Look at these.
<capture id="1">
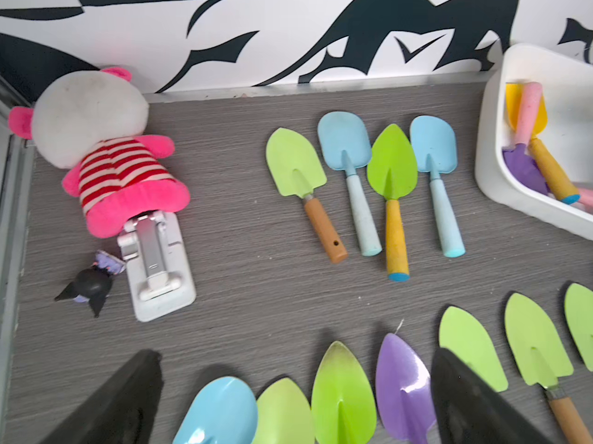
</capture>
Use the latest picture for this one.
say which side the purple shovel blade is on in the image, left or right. Right
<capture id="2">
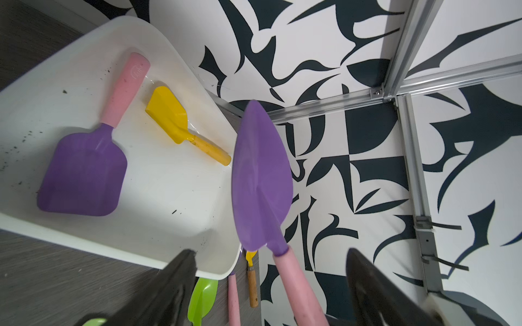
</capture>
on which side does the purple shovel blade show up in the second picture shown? Left
